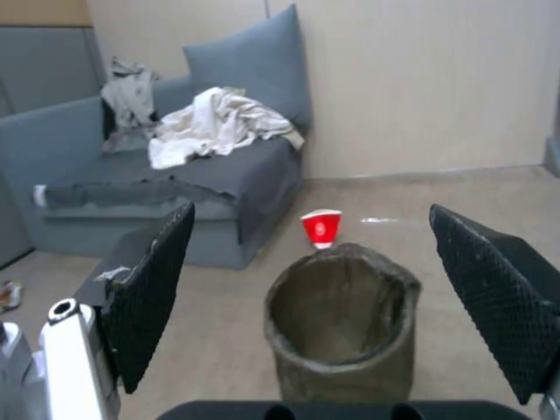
I wonder if the point at (502, 107) is further away from the camera than the trash can at (340, 327). Answer: yes
Say whether the point at (150, 147) sits closer to the lens than the point at (213, 249) does. Answer: no
I need to know if the point at (469, 121) is closer than 8 ft to the camera. Answer: yes
The point at (384, 118) and the point at (250, 249): which of them is farther from the lens? Answer: point at (384, 118)
